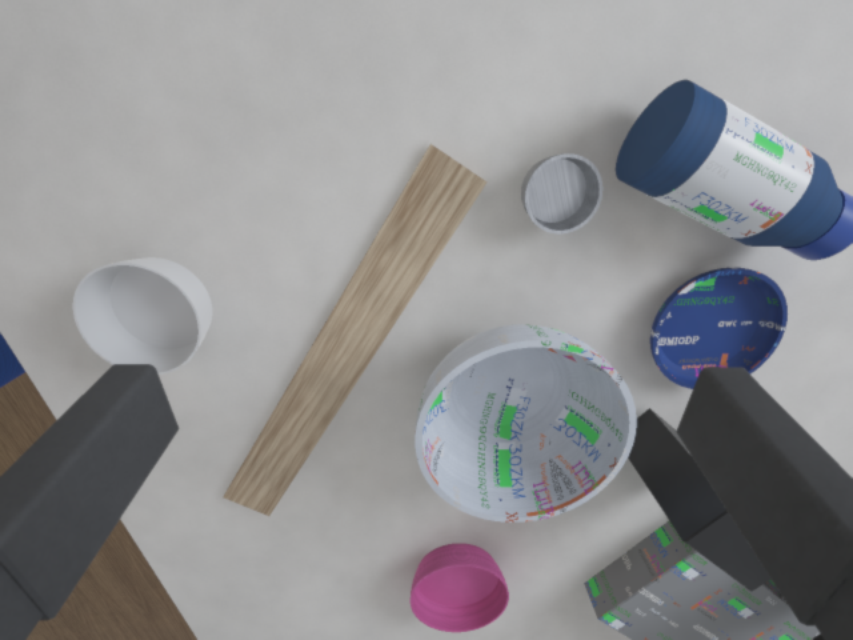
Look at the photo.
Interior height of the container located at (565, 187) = 0.5 inches
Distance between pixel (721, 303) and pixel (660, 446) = 3.2 inches
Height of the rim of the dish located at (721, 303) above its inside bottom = 0.4 inches
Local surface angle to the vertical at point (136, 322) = 90 degrees
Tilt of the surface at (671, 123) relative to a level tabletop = 90 degrees
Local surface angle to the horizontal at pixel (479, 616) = 80 degrees
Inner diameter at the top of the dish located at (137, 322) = 2.1 inches
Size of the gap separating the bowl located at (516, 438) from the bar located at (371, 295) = 1.3 inches
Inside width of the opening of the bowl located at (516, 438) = 3.7 inches
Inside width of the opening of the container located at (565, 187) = 1.2 inches
